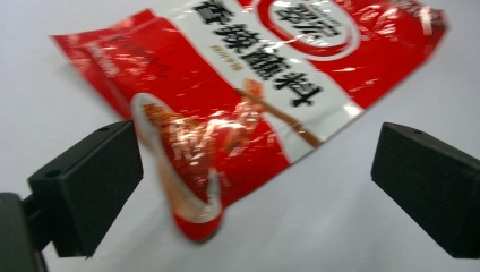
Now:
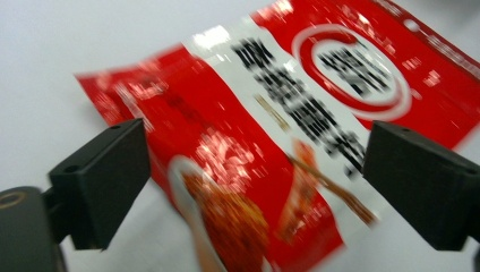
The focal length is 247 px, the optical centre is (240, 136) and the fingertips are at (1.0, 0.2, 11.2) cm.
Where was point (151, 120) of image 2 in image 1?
[117, 68]
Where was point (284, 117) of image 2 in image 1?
[238, 61]
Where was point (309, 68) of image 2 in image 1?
[265, 21]
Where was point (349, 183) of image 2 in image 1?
[296, 111]
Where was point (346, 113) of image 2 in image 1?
[298, 57]
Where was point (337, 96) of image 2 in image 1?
[291, 44]
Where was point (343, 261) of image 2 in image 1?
[287, 174]
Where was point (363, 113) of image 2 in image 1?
[314, 56]
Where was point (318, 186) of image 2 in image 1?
[265, 113]
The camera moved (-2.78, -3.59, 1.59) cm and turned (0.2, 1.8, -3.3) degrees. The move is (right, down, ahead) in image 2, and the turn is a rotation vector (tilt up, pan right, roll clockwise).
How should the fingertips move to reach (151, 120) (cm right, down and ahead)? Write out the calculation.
Same point in image 1: (117, 68)
Lens distortion: small
With the camera's turn undone = (117, 68) rotated by (-0.2, -1.8, 3.3) degrees = (111, 61)
Parallax in y = 61 − 120 = -59 px
Pixels from centre = 61 − 136 = -75 px
Depth = (focal length × move down − pixels from centre × move ahead) ÷ parallax = (247 × (-3.59) − (-75) × 1.59) ÷ (-59) = (-886.73 − (-119.25)) ÷ (-59) = -767.48 ÷ (-59) = 13.0 cm
Right of the camera = (x − centre x) × depth ÷ focal length = (151 − 240) × 13.0 ÷ 247 = -4.7 cm
Down from the camera = (y − centre y) × depth ÷ focal length = (120 − 136) × 13.0 ÷ 247 = -0.8 cm
Offset = (right, down, depth) − fingertips = (-4.7, -0.8, 13.0) − (1.0, 0.2, 11.2) = (-5.7, -1.0, 1.8) cm
Between the fingers? no
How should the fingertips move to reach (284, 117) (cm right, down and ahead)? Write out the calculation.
Same point in image 1: (238, 61)
Lens distortion: small
With the camera's turn undone = (238, 61) rotated by (-0.2, -1.8, 3.3) degrees = (235, 62)
Parallax in y = 62 − 117 = -55 px
Pixels from centre = 62 − 136 = -74 px
Depth = (focal length × move down − pixels from centre × move ahead) ÷ parallax = (247 × (-3.59) − (-74) × 1.59) ÷ (-55) = (-886.73 − (-117.66)) ÷ (-55) = -769.07 ÷ (-55) = 14.0 cm
Right of the camera = (x − centre x) × depth ÷ focal length = (284 − 240) × 14.0 ÷ 247 = 2.5 cm
Down from the camera = (y − centre y) × depth ÷ focal length = (117 − 136) × 14.0 ÷ 247 = -1.1 cm
Offset = (right, down, depth) − fingertips = (2.5, -1.1, 14.0) − (1.0, 0.2, 11.2) = (1.5, -1.3, 2.8) cm
Between the fingers? no
